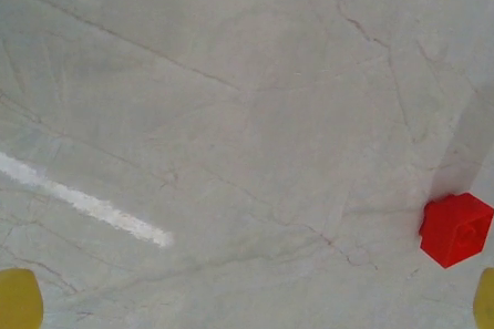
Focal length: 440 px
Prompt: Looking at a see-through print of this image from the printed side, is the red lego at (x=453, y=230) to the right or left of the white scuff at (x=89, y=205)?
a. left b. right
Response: b

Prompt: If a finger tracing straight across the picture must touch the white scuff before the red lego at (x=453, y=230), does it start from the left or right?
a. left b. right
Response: a

